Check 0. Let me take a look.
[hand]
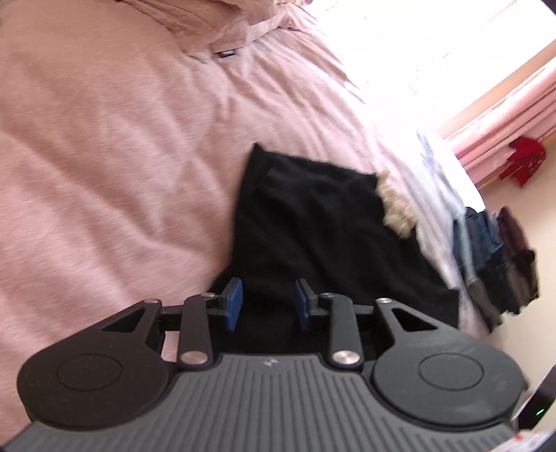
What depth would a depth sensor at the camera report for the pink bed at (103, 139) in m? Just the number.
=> 0.193
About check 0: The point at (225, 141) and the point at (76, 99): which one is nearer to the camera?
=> point at (76, 99)
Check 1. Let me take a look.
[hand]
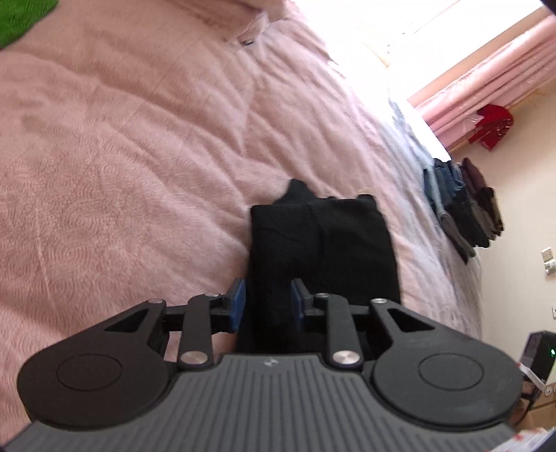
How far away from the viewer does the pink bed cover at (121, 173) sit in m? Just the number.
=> 0.201
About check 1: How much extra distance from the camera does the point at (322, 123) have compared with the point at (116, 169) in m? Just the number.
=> 0.271
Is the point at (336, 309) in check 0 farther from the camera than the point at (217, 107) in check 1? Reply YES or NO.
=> NO
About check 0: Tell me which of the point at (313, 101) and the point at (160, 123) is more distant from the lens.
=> point at (313, 101)
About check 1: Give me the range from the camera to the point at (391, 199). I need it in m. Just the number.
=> 0.546
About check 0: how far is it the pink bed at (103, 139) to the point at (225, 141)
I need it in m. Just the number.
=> 0.133
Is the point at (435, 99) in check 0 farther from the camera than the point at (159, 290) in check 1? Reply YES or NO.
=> YES
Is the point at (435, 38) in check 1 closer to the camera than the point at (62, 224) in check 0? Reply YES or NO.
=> NO
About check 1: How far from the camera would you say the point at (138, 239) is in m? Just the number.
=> 0.190
